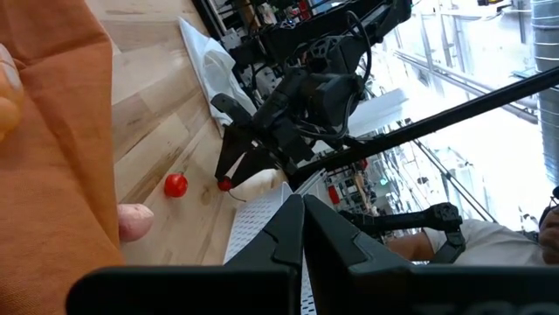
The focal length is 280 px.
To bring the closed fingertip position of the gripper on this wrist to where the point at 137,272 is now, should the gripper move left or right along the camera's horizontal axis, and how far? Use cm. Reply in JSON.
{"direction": "left", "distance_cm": 2.7}

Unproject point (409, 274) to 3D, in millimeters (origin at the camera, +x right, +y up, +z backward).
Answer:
(17, -15, -37)

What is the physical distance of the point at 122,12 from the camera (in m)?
0.35

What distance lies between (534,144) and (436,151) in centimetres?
145.3

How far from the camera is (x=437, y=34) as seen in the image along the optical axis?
12.626 ft

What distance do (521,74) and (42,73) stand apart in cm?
385.1

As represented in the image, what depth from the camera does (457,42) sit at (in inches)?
141.69

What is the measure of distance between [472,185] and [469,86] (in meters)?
1.41

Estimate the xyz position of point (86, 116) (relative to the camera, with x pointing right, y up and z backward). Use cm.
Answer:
(-14.0, 3.1, -20.1)

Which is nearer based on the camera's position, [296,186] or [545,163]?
[296,186]

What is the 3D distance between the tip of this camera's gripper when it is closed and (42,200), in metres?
0.15

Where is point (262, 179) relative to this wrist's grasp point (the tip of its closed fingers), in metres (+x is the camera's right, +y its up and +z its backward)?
(-0.052, -0.024, -0.513)

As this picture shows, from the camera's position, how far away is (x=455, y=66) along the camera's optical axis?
12.295ft

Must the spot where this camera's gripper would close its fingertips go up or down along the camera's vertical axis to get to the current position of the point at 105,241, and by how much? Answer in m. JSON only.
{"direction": "down", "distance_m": 0.031}

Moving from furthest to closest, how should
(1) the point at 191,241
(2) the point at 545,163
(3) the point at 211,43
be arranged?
(2) the point at 545,163 → (3) the point at 211,43 → (1) the point at 191,241

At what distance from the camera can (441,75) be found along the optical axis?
12.768ft

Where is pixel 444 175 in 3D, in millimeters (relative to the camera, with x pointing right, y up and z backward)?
(2427, -227, -4200)

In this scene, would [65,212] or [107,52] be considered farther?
[107,52]

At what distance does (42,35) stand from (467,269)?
28.4 centimetres

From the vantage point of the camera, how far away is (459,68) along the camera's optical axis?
3.69 meters

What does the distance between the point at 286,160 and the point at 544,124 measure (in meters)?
3.11

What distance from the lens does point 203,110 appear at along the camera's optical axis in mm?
470

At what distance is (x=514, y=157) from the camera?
319.7cm

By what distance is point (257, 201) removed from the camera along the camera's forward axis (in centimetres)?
43.2

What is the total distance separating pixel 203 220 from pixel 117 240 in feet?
0.55

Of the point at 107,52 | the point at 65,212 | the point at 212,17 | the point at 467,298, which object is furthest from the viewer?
the point at 212,17

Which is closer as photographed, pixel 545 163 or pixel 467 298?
pixel 467 298
